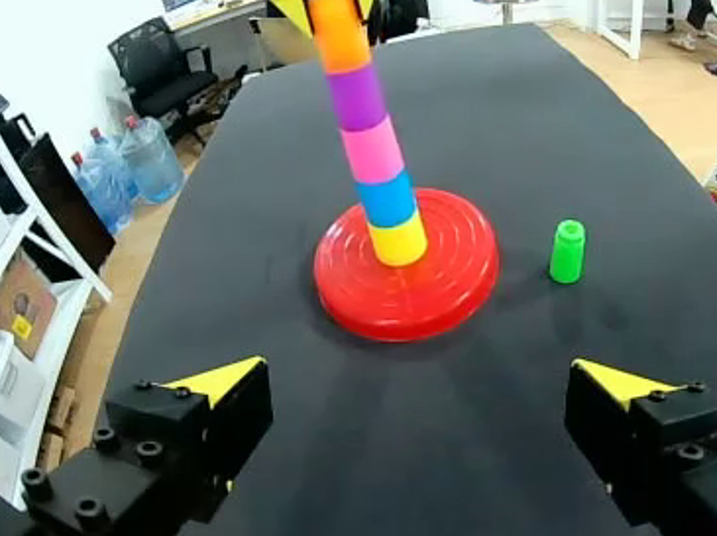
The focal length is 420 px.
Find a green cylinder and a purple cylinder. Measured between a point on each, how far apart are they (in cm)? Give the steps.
Green cylinder: at (568, 236), depth: about 31.6 cm
Purple cylinder: at (354, 89), depth: about 26.1 cm
Difference in the image plane: about 19.0 cm
Depth difference = 31.6 - 26.1 = 5.5 cm
Total distance = sqrt(difference in the image plane^2 + depth difference^2) = sqrt(19.0^2 + 5.5^2) = 19.8 cm
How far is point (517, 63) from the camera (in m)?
0.714
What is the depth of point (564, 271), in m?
0.337
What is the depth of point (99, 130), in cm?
197.5
